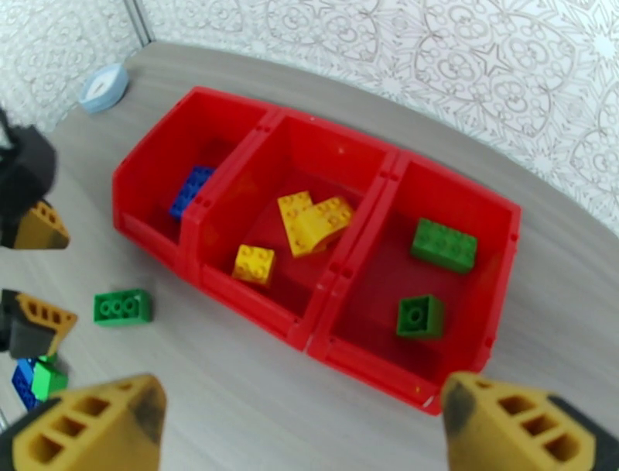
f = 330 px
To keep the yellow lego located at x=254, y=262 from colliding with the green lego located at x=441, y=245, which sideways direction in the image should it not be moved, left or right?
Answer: right
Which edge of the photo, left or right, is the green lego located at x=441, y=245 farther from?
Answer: left
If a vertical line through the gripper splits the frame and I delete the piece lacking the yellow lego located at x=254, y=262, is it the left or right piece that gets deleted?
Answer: right
